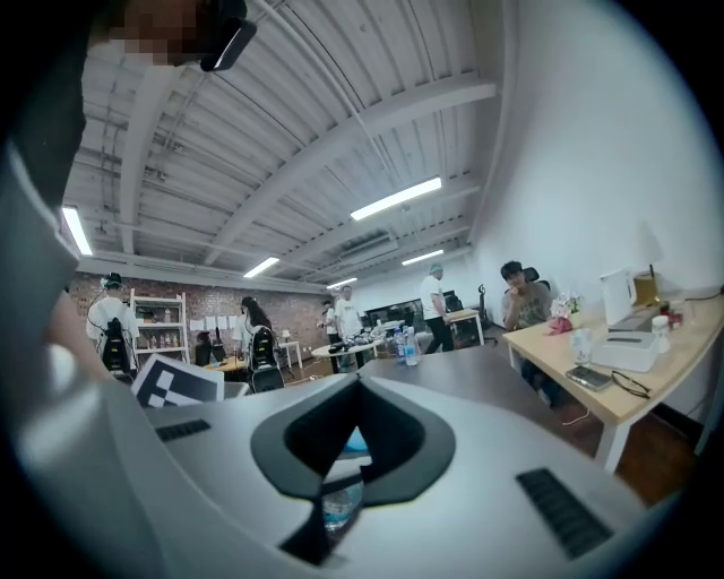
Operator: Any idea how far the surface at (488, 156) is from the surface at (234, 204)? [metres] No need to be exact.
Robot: 3.8 metres
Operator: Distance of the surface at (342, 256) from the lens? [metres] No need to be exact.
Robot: 4.5 metres
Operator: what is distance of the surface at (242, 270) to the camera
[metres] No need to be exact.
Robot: 4.3 metres
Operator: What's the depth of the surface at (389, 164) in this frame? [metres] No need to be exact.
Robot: 2.1 metres
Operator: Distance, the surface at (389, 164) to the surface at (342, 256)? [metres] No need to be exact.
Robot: 2.7 metres
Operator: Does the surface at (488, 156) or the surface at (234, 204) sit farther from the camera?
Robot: The surface at (234, 204)
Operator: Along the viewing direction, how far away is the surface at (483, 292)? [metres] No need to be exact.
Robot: 3.1 metres
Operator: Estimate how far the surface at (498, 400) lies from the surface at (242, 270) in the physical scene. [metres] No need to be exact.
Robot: 5.5 metres
